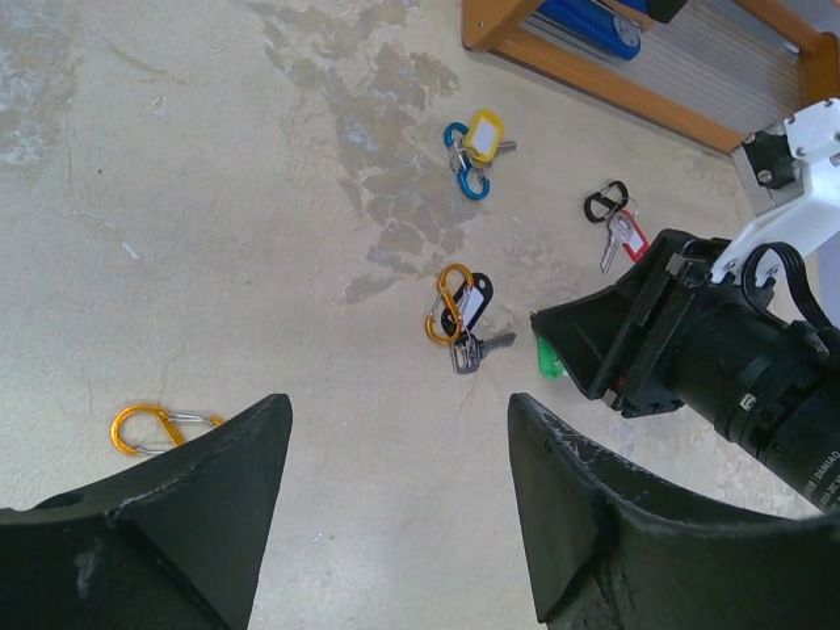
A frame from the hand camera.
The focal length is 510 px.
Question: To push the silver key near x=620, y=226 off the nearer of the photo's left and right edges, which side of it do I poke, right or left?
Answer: Left

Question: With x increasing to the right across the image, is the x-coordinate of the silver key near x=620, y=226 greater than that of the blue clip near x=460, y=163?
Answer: Yes

